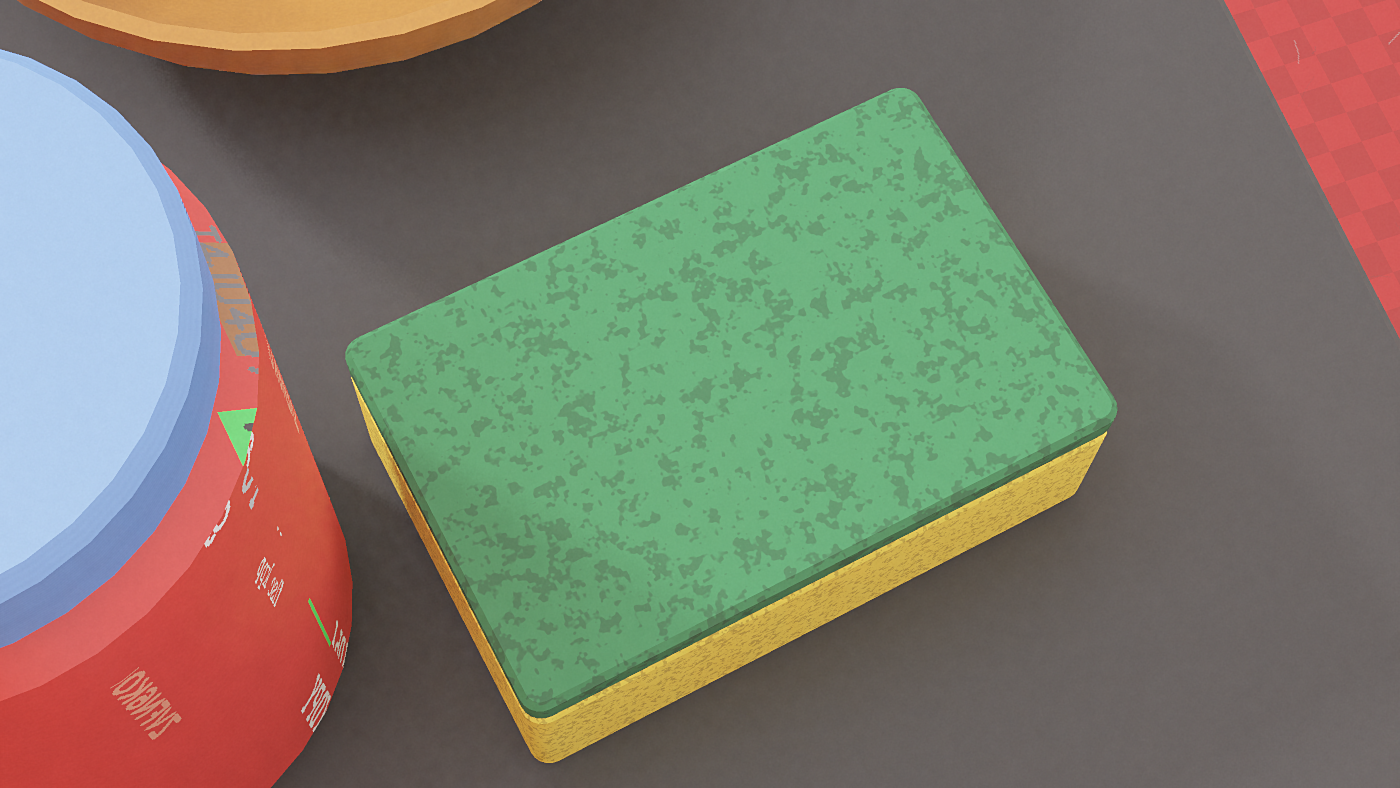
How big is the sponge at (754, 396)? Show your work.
Real size: about 9.6 cm
Opposite edges: (434, 561), (1023, 259)
Size in the image = sqrt((1023 - 434)^2 + (561 - 259)^2) = 662 px
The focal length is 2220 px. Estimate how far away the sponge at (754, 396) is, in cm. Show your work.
Distance = focal length * real size / size in the image = 2220 * 9.6 / 662 = 32.2 cm
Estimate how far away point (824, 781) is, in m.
0.33
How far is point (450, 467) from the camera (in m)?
0.31
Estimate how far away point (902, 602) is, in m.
0.34
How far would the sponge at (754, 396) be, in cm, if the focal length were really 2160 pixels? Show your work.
Distance = focal length * real size / size in the image = 2160 * 9.6 / 662 = 31.3 cm
